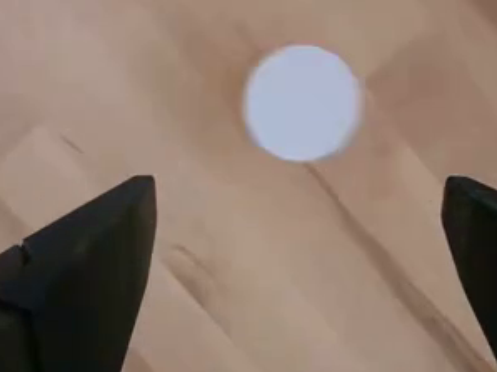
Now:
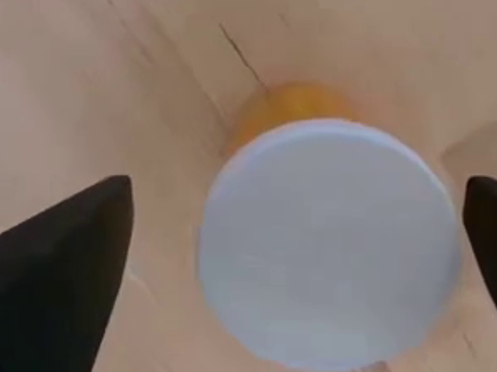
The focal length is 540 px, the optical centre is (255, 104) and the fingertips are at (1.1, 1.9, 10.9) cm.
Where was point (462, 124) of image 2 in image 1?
[373, 59]
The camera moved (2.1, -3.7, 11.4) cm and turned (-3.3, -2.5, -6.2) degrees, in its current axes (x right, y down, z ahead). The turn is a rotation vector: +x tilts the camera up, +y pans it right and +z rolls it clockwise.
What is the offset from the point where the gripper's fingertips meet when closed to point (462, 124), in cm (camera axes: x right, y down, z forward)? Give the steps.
Same point in image 1: (373, 59)
Lens distortion: small
Corrected for the turn = (373, 59) rotated by (3.3, 2.5, 6.2) degrees = (405, 41)
Parallax in y = 41 - 124 = -83 px
Pixels from centre = 41 - 104 = -63 px
Depth = (focal length · move down - pixels from centre · move ahead) / parallax = (540 · (-3.7) - (-63) · 11.4) / (-83) = (-1998 - (-718.2)) / (-83) = -1279.8 / (-83) = 15.4 cm
Right of the camera = (x - centre x) · depth / focal length = (462 - 255) · 15.4 / 540 = 5.9 cm
Down from the camera = (y - centre y) · depth / focal length = (124 - 104) · 15.4 / 540 = 0.6 cm
From the fingertips = (right, down, depth) - fingertips = (5.9, 0.6, 15.4) - (1.1, 1.9, 10.9) = (4.8, -1.3, 4.5) cm
Between the fingers? no
